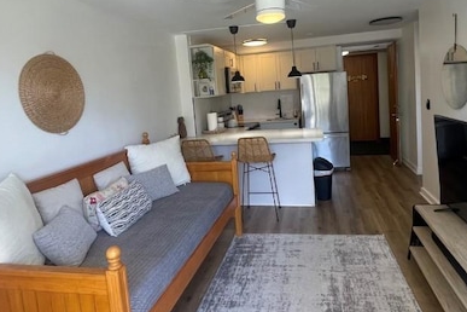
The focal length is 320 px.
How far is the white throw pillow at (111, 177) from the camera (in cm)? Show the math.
Edges: (94, 183), (127, 167)
Real size ~ 31.1 cm
Size in the image = sqrt((127 - 94)**2 + (183 - 167)**2) = 37 px
Distance = focal length * real size / size in the image = 320 * 31.1 / 37 = 269.0 cm
